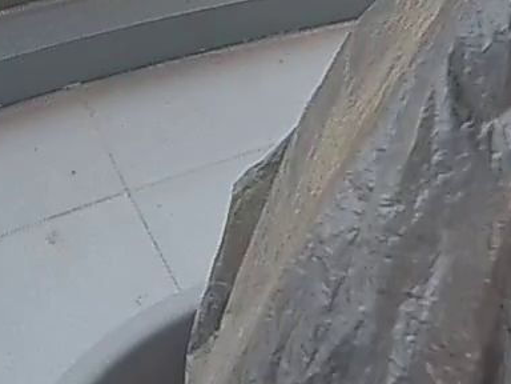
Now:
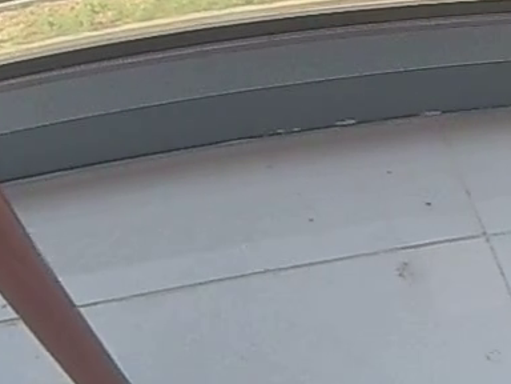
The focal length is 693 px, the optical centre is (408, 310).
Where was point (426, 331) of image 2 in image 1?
[78, 289]
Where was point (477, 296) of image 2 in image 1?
[122, 249]
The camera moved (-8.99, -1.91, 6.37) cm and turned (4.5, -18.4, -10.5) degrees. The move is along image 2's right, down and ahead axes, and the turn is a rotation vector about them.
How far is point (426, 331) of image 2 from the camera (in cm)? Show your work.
Match in image 1: (78, 289)
Lens distortion: too large to triangulate
Depth by eye ≈ 48.0 cm
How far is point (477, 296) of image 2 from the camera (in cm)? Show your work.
Match in image 1: (122, 249)
Lens distortion: too large to triangulate
Depth by eye ≈ 49.8 cm
